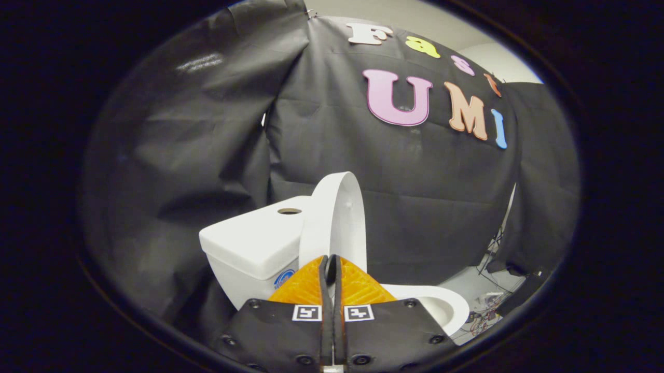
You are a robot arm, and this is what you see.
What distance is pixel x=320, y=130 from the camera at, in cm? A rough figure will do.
60 cm

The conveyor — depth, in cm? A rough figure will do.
I can't find the conveyor in this picture.

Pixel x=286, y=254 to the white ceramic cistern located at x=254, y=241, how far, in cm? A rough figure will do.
4 cm

